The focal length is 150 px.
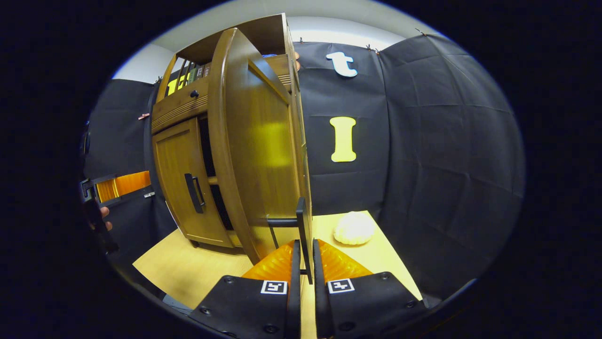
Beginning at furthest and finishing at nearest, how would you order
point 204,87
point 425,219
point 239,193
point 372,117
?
point 372,117
point 425,219
point 204,87
point 239,193

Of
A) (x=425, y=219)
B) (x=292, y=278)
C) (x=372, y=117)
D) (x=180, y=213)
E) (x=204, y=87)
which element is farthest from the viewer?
(x=372, y=117)

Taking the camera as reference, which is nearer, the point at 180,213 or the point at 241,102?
the point at 241,102

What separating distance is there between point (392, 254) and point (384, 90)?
114.1 centimetres

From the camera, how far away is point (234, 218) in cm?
10.1

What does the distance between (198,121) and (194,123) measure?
13 millimetres

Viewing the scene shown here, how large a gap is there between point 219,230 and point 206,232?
0.081 metres

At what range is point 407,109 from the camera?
70.2 cm

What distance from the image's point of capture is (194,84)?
290 mm

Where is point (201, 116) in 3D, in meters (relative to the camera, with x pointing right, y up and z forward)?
(-0.285, 0.184, 0.329)

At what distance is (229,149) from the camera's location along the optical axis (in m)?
0.091

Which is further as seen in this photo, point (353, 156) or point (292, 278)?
point (353, 156)

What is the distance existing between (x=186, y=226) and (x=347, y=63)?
140.3 centimetres

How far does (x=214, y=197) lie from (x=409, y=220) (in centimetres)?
111.6

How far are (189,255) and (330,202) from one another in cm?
96.0

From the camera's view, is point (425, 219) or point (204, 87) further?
point (425, 219)

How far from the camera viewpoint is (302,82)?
0.790m

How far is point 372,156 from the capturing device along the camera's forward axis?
96.0cm

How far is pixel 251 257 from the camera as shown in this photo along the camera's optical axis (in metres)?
0.117

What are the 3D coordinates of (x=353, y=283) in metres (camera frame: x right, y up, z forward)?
(0.028, -0.068, 0.057)

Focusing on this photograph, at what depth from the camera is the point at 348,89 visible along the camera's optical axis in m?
0.817

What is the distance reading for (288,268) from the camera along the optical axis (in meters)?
0.083

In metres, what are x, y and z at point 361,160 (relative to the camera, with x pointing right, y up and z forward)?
(0.405, 0.096, 0.965)
